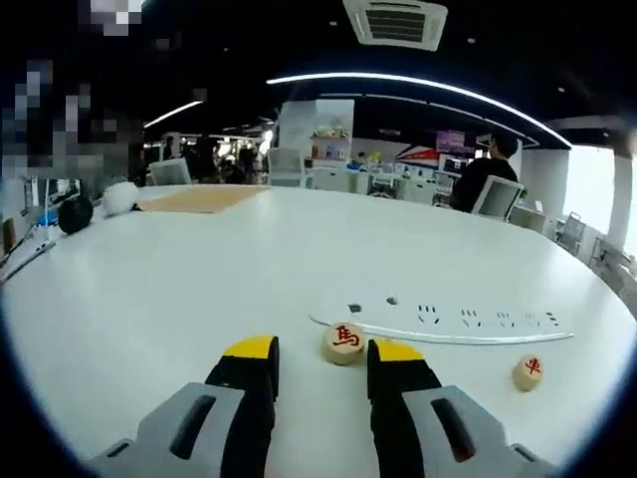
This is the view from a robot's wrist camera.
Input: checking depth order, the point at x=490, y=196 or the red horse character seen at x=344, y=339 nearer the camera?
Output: The red horse character seen at x=344, y=339
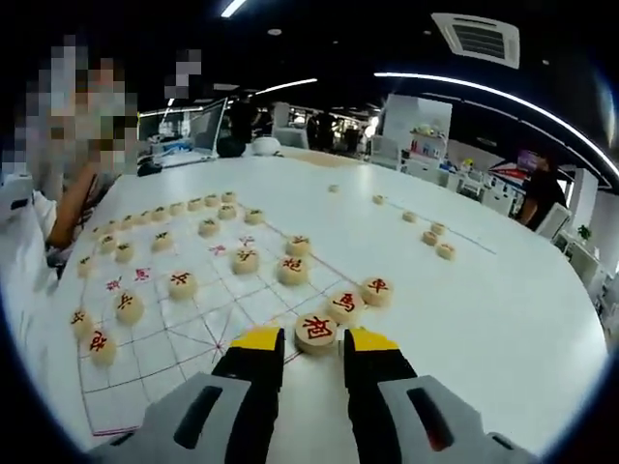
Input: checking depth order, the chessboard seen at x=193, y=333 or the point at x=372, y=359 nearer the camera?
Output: The point at x=372, y=359
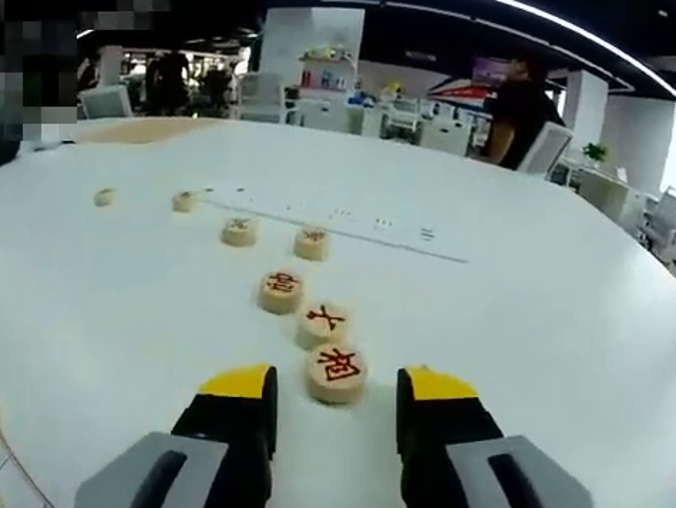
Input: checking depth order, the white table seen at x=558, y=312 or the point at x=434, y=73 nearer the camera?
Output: The white table seen at x=558, y=312
